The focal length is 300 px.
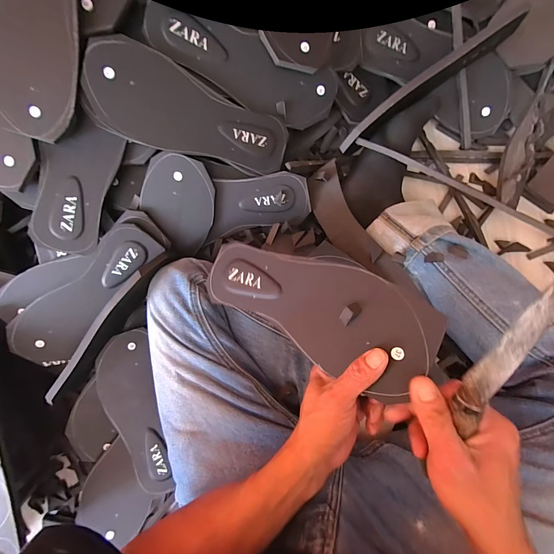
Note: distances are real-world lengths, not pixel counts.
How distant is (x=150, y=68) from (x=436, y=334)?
0.418 meters

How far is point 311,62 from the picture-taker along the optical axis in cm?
38.6

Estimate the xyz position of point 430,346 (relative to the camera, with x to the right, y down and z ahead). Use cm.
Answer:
(12.6, 5.7, 24.4)

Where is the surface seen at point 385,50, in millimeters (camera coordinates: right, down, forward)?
(152, -318, 418)

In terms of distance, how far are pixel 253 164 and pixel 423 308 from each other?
289mm

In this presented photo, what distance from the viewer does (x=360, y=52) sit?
0.411 metres

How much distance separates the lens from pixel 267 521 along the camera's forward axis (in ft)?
0.853

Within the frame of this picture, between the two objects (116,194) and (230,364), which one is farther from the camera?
(116,194)

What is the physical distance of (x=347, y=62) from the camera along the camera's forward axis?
412 mm

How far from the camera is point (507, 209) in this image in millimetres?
423

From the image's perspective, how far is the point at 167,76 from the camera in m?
0.356

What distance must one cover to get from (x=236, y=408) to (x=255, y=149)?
33.8 cm

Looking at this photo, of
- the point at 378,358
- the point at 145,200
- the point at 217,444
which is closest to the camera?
the point at 378,358

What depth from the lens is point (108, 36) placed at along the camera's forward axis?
334 millimetres

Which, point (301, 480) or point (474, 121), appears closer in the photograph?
point (301, 480)

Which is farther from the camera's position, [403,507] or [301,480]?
[403,507]

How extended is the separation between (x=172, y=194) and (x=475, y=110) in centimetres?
46.5

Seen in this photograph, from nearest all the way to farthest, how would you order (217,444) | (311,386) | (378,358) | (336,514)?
1. (378,358)
2. (311,386)
3. (336,514)
4. (217,444)

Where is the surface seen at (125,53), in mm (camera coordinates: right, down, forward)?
(-172, -254, 338)

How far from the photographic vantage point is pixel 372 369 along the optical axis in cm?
24.8

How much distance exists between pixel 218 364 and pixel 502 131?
54.3cm

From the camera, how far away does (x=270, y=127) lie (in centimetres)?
40.7

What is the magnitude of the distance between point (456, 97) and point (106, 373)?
65.7 centimetres
